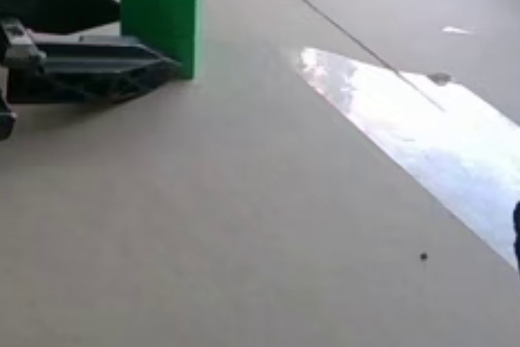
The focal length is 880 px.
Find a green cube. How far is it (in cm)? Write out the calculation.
Location: (160, 12)
Edges: (121, 14), (201, 19)
Size in the image = √((201 − 121)² + (19 − 14)²) = 80 px
Physical size ≈ 3.2 cm
Depth = focal length × physical size ÷ size in the image = 880 × 3.2 ÷ 80 = 35.2 cm
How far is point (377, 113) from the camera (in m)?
0.34
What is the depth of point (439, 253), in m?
0.27
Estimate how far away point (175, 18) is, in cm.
35.1
